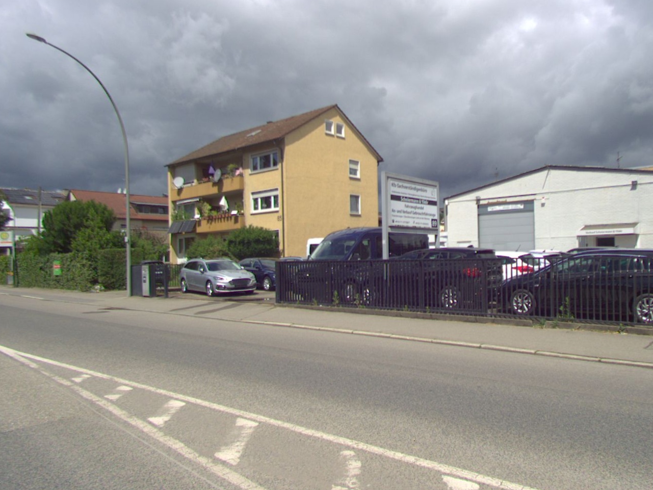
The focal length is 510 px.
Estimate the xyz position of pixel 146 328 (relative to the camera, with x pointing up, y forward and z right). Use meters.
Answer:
(-1.88, 12.33, -4.14)

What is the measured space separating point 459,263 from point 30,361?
8.29 metres

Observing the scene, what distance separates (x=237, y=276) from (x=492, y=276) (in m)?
12.3

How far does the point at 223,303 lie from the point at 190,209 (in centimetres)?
2655

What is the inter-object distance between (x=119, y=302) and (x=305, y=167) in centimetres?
1734

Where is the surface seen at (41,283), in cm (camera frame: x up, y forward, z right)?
(-213, 3090, -1607)

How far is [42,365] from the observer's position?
7.71 meters

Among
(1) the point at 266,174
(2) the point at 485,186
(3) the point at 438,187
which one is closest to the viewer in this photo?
(3) the point at 438,187

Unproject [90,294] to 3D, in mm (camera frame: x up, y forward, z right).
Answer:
(-2294, 25175, -10940)

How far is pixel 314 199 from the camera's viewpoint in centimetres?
3596

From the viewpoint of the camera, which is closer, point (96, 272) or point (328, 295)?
point (328, 295)

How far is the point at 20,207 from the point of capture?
79891 millimetres

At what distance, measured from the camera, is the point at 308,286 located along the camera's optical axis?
15.2 metres

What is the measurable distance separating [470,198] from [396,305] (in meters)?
23.1

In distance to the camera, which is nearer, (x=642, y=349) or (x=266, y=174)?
(x=642, y=349)

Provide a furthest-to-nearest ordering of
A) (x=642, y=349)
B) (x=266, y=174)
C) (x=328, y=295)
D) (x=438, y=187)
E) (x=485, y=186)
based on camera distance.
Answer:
(x=266, y=174), (x=485, y=186), (x=438, y=187), (x=328, y=295), (x=642, y=349)

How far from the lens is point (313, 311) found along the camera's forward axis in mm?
14378

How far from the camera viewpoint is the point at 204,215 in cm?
4070

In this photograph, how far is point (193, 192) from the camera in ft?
136

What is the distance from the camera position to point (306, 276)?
50.3 ft

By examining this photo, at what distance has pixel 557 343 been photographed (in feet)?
27.0

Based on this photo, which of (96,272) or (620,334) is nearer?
(620,334)

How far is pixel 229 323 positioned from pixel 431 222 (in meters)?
6.52
